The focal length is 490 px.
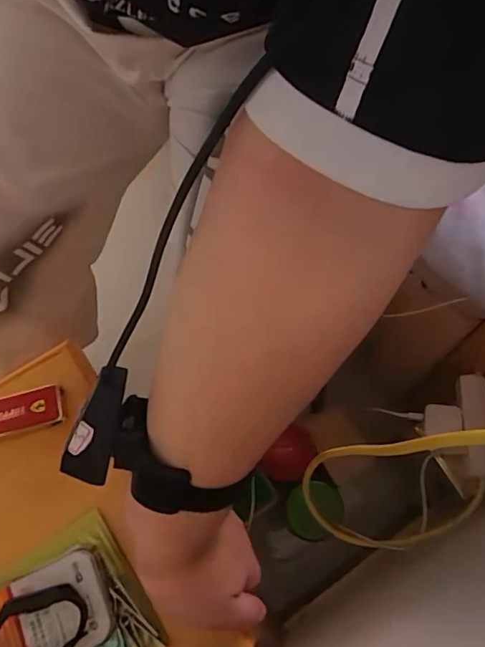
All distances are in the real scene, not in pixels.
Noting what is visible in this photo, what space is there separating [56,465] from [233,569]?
0.17m

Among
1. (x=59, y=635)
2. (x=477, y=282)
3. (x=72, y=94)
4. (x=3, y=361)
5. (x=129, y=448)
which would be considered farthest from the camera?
(x=3, y=361)

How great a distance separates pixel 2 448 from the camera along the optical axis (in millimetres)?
414

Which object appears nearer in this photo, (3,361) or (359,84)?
(359,84)

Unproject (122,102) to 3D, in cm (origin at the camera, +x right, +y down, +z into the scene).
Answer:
(-12.7, -23.5, 53.6)

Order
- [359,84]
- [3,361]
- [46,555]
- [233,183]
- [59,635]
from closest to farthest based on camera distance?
[359,84] < [233,183] < [59,635] < [46,555] < [3,361]

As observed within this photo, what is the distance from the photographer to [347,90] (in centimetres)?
17.1

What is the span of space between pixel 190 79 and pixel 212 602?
1.473 ft

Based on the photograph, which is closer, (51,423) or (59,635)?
(59,635)

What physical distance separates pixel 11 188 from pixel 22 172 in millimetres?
20

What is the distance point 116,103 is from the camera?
1.756 ft

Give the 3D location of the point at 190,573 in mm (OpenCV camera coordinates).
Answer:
(-35, 170, 330)

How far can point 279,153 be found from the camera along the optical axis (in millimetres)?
204

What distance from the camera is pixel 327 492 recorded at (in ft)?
2.26

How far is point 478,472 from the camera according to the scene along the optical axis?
53.6 centimetres

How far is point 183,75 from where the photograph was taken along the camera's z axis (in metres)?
0.48

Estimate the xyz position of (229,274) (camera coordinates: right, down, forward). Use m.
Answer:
(-0.006, -0.023, 0.232)

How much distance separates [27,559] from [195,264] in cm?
28.4

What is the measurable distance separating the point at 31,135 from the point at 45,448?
31.2 cm

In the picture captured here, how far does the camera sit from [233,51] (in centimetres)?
45.2

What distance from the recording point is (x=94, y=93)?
0.53 m

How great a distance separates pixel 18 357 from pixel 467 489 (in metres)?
0.58

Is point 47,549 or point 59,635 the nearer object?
point 59,635
